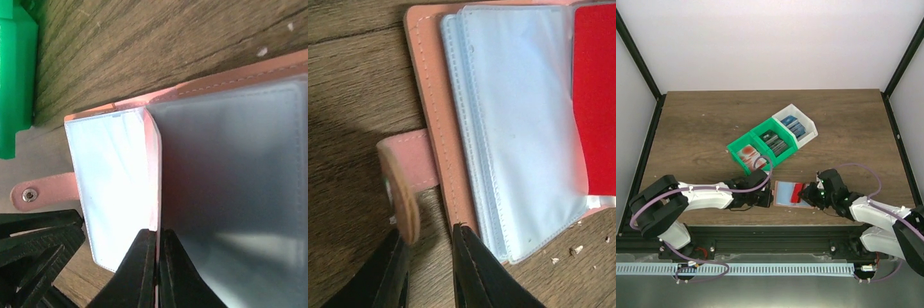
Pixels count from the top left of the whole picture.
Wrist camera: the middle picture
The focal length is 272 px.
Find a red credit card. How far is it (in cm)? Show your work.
Location: (610, 100)
Endpoints: (610, 4), (610, 194)
Span in the image = 194 - 4 = 190 px
True span ≈ 8.5 cm
Depth = focal length * true span / span in the image = 272 * 8.5 / 190 = 12.2 cm
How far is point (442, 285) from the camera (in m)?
0.105
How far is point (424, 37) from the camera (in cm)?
9.4
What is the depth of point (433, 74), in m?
0.096
